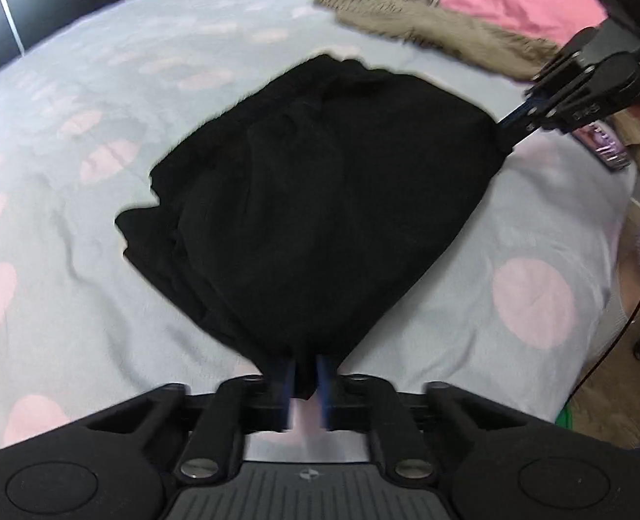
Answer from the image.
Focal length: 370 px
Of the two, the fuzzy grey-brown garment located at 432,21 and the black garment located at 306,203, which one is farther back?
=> The fuzzy grey-brown garment is deeper.
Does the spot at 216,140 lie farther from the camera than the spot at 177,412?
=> yes
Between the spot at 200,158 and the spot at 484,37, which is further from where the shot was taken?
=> It would be the spot at 484,37.
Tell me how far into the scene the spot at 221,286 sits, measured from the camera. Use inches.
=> It's 6.7 inches away.
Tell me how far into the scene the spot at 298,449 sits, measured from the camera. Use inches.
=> Estimated at 6.5 inches.
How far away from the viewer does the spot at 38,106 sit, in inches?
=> About 18.2 inches from the camera.
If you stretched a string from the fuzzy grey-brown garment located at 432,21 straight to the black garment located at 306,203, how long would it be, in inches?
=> It comes to 20.4 inches.
